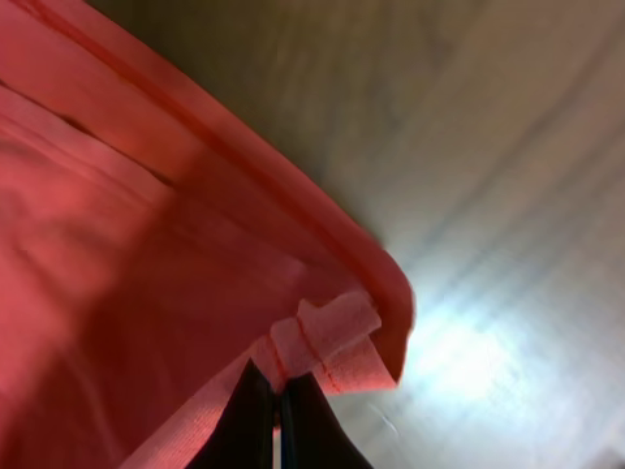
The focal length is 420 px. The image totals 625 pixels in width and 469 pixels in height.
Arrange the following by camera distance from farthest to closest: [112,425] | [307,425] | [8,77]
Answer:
[112,425]
[8,77]
[307,425]

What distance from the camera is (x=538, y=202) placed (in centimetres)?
19.7

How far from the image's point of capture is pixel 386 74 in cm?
18.1

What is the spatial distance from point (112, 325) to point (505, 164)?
20.0 cm

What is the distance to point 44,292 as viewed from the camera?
0.646 feet

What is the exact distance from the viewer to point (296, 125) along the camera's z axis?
18.6 centimetres

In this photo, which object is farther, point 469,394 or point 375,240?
point 469,394

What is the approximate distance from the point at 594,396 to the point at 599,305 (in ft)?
0.160

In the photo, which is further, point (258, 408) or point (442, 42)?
point (442, 42)

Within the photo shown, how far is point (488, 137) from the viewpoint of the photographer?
0.621 feet

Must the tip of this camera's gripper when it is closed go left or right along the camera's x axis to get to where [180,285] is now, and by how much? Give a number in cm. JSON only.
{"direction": "left", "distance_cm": 5.5}

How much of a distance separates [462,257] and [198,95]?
14.0cm

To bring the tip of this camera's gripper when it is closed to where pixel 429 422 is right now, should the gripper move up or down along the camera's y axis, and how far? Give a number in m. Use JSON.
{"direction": "down", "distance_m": 0.063}

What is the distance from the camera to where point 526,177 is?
7.64 inches

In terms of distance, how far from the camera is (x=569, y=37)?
0.592ft

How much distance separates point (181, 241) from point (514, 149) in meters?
0.154

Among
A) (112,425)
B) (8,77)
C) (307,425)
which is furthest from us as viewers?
(112,425)

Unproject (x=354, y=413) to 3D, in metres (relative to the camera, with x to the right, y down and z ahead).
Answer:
(0.021, 0.093, 0.222)

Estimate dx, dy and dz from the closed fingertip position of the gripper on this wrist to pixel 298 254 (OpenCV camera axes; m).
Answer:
(0.002, -0.025, 0.103)

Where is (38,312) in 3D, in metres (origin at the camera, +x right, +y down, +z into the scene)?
(-0.138, 0.039, 0.199)

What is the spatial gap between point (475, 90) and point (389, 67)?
38 mm

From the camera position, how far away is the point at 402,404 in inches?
8.72

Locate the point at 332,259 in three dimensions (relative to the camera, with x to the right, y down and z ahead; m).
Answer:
(0.009, 0.012, 0.198)

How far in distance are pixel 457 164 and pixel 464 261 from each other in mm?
45

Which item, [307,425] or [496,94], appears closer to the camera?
[307,425]

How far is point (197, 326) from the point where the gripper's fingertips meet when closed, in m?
0.119

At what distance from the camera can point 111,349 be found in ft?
0.678
